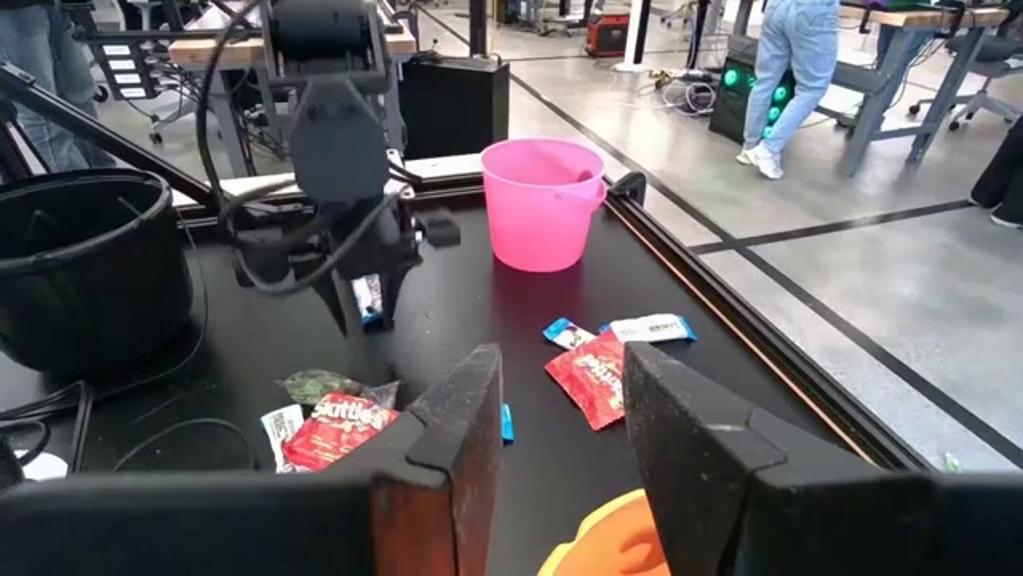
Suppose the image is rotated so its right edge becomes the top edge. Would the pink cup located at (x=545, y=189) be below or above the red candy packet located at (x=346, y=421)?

Above.

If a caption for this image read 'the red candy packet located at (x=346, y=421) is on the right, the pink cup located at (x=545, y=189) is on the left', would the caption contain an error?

Yes.

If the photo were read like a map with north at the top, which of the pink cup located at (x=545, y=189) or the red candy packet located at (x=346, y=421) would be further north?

The pink cup.

